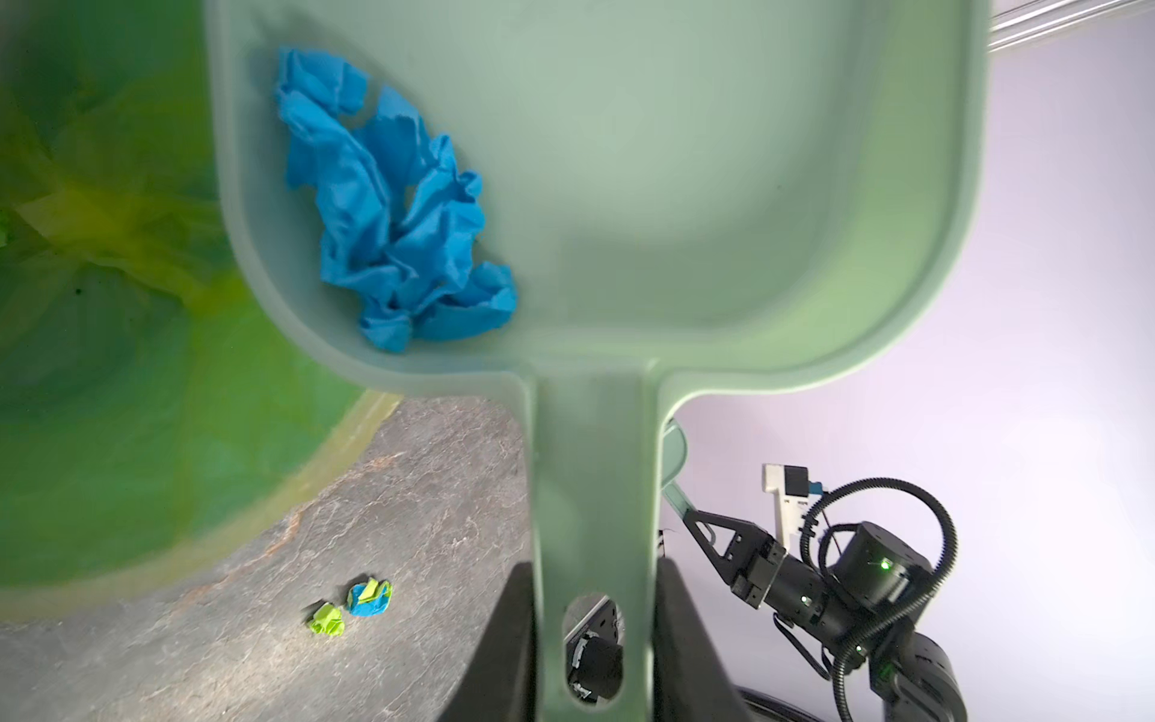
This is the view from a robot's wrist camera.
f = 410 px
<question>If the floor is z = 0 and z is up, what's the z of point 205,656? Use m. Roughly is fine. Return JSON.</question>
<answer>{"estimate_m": 0.00}</answer>
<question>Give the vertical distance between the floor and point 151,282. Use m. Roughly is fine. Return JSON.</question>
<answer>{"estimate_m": 0.04}</answer>
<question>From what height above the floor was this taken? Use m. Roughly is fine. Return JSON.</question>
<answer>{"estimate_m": 0.37}</answer>
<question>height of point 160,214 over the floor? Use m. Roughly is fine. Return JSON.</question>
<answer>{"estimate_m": 0.05}</answer>
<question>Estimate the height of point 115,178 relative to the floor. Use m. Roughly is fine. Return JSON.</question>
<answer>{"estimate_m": 0.05}</answer>
